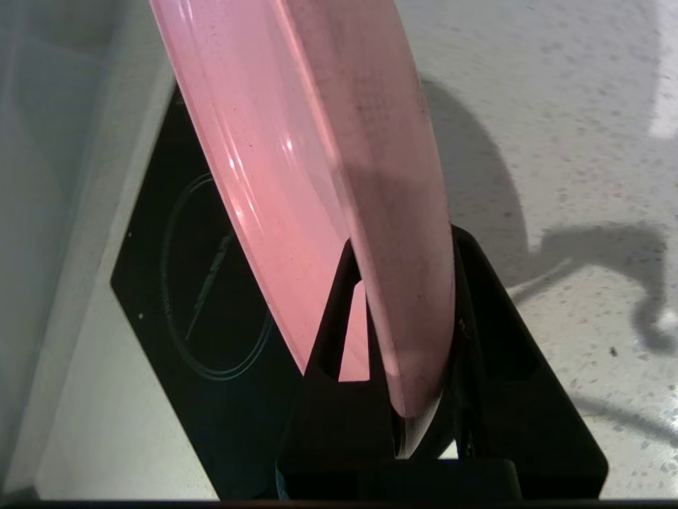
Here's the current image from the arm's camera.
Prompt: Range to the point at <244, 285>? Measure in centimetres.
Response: 39.5 centimetres.

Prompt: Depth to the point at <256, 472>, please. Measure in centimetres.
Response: I'd say 38.9 centimetres.

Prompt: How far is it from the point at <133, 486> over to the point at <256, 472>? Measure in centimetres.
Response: My estimate is 25.5 centimetres.

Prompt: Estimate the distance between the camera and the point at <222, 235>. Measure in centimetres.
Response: Close to 41.6 centimetres.

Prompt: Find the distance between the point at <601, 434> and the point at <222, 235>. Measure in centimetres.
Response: I'd say 32.4 centimetres.

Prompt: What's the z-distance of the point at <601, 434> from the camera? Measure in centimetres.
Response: Depth: 21.6 centimetres.

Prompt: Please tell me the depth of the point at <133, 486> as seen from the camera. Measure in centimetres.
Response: That's 55.2 centimetres.

